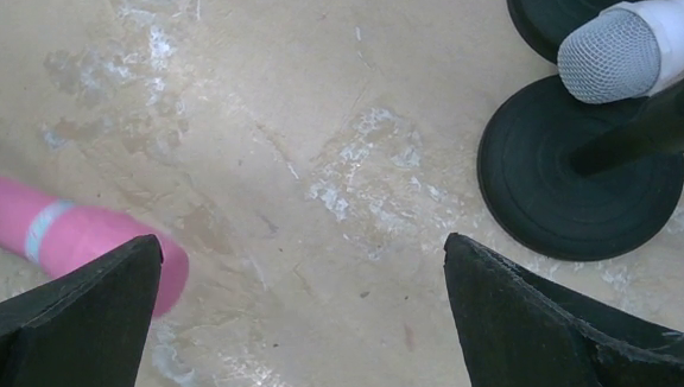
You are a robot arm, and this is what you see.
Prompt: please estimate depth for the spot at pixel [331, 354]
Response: 0.315 m

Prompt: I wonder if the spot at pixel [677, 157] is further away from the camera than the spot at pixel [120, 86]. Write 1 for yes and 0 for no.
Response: 0

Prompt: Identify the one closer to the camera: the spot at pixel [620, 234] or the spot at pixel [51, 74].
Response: The spot at pixel [620, 234]

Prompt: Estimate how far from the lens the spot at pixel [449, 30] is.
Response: 0.330 m

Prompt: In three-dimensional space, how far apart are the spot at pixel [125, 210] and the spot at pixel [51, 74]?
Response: 0.118 m

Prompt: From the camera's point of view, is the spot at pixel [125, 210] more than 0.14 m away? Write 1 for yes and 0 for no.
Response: 1

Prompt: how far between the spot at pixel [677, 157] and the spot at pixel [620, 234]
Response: 0.053 m

